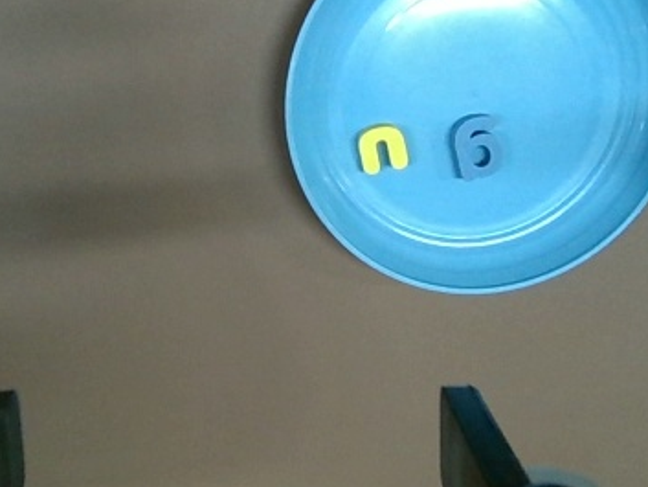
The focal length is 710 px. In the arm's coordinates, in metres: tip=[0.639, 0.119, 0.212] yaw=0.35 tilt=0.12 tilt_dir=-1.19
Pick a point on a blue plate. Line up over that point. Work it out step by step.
Blue plate: at (606, 8)
Where the gripper would land: (252, 157)
Error right in the image ≈ 0.176 m
Error up in the image ≈ 0.077 m
Image right, in the arm's axes = (cos(yaw), sin(yaw)) = (cos(0.35), sin(0.35)) = (0.939, 0.343)
Image up, in the arm's axes = (-sin(yaw), cos(yaw)) = (-0.343, 0.939)
Move = error right × image right + error up × image up = 0.176 × (0.939, 0.343) + 0.077 × (-0.343, 0.939) = (0.139, 0.133) m
Goal = tip + move = (0.639, 0.119) + (0.139, 0.133) = (0.778, 0.252) m
Length of the move = √(0.139² + 0.133²) = 0.192 m
Lined up to begin with (within 0.02 m)? 0.192 ≥ 0.02, so no
